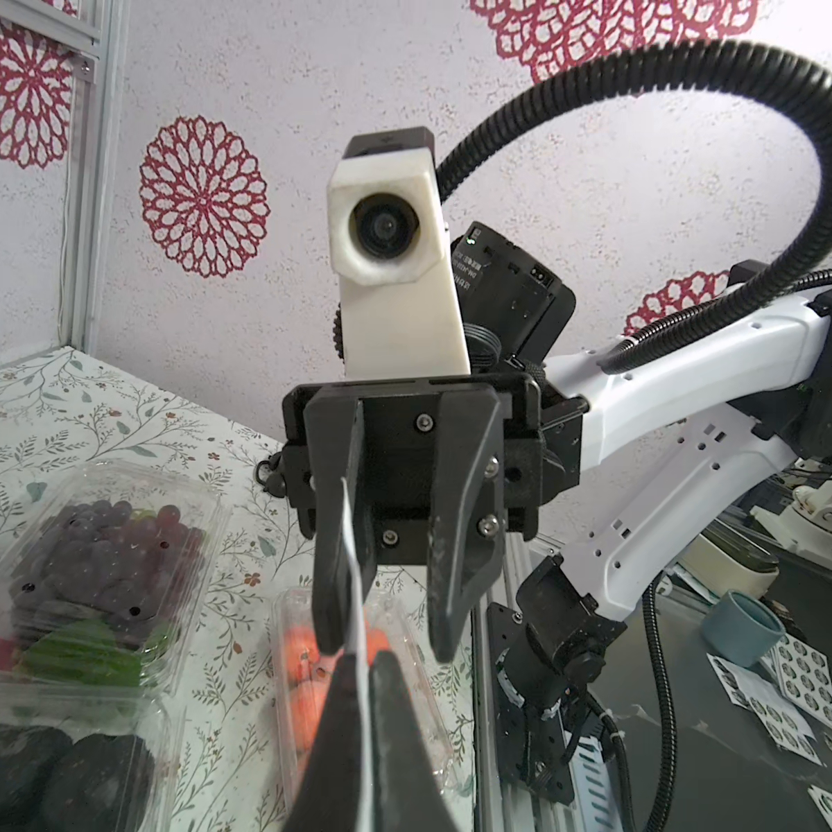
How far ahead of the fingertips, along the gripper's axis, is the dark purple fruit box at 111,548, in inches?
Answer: roughly 9.0 in
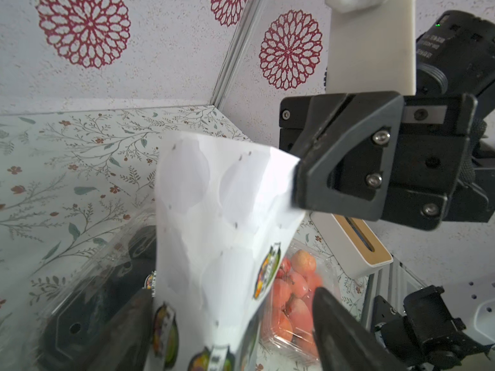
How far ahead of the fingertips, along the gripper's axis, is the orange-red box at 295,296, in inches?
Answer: roughly 6.5 in
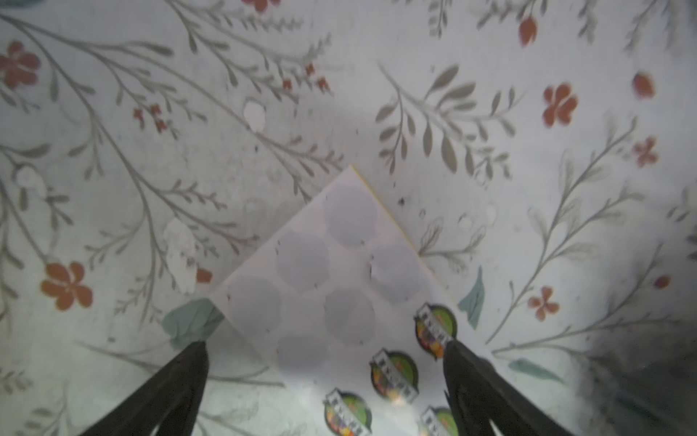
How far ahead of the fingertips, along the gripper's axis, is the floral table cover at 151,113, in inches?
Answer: roughly 1.3 in
